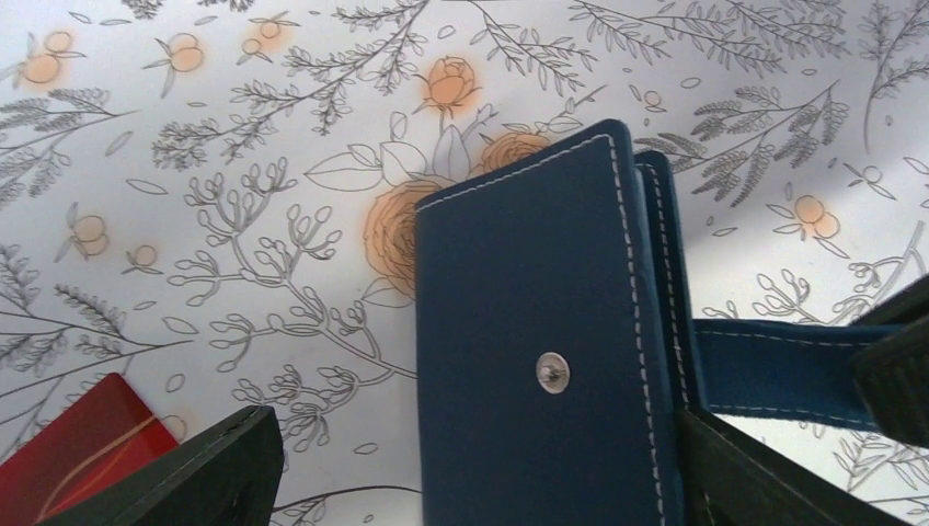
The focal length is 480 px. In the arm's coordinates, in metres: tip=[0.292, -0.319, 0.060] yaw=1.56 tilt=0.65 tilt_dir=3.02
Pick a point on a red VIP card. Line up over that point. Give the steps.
Red VIP card: at (107, 437)
Going straight down, the gripper lands at: (467, 418)
Offset right in the picture ≈ -0.106 m
Offset up in the picture ≈ -0.007 m
Picture right, in the arm's axes = (cos(yaw), sin(yaw)) = (cos(1.56), sin(1.56)) = (0.011, 1.000)
Picture up, in the arm's axes = (-sin(yaw), cos(yaw)) = (-1.000, 0.011)
Move = offset right × picture right + offset up × picture up = -0.106 × (0.011, 1.000) + (-0.007) × (-1.000, 0.011) = (0.006, -0.106) m
New position = tip + move = (0.292, -0.319) + (0.006, -0.106) = (0.298, -0.425) m
Length of the move = √(0.006² + (-0.106)²) = 0.106 m
Lined up to begin with (within 0.02 m)? 0.106 ≥ 0.02, so no
